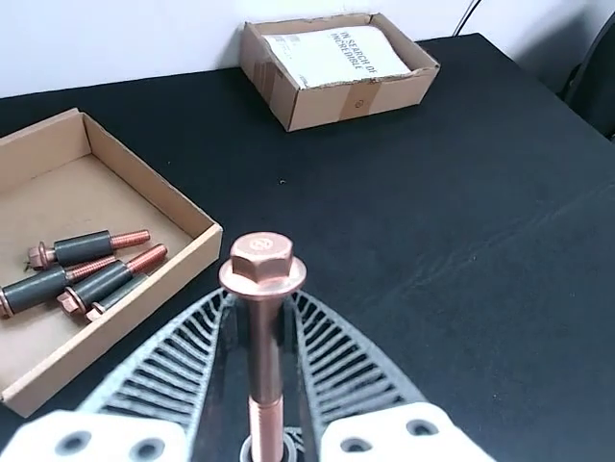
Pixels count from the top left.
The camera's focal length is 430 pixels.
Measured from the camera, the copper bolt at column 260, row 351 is 13.2cm away.
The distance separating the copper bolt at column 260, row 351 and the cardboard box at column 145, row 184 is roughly 33.5cm.
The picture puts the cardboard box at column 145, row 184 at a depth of 42.4cm.
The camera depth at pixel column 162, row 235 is 41.6cm.
